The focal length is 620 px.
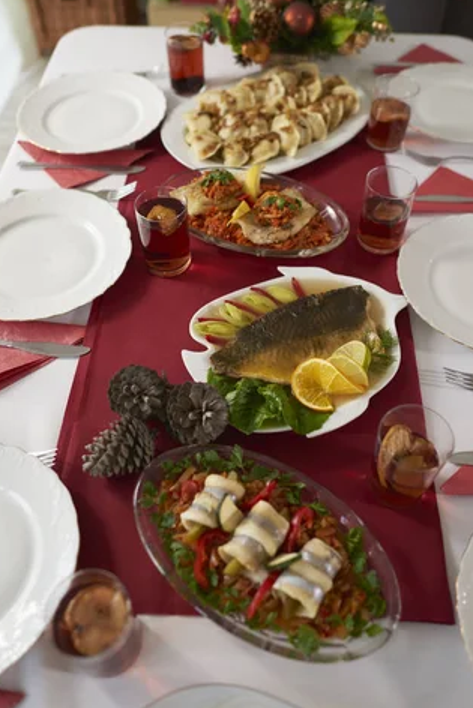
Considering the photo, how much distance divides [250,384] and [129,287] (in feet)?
1.19

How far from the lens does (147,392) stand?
0.95 meters

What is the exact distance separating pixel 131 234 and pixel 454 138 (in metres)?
0.83

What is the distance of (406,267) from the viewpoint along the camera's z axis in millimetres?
1190

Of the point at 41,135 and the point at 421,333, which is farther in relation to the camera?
the point at 41,135

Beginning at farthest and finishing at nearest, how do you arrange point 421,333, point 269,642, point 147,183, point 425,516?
point 147,183
point 421,333
point 425,516
point 269,642

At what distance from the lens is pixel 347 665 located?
776 millimetres

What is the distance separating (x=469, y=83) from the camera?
5.48 ft

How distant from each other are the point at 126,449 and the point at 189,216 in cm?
59

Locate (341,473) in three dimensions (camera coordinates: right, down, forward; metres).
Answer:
(0.16, 0.18, 0.95)

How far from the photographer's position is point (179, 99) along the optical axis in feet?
5.45

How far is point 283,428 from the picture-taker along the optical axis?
38.0 inches

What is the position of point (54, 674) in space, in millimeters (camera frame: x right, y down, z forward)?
(-223, 393, 769)

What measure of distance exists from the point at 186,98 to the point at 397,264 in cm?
82

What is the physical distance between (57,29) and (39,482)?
3.29m

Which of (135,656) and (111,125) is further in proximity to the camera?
(111,125)

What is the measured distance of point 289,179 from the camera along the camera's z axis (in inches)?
54.1

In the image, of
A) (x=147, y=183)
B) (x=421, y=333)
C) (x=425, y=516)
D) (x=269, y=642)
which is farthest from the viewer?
(x=147, y=183)

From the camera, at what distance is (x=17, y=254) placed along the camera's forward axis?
1243mm

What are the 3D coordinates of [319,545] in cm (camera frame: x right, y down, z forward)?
(10, 24, 79)

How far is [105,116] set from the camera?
1.58 meters

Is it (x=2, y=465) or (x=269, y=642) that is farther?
(x=2, y=465)

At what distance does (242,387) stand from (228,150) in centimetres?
69
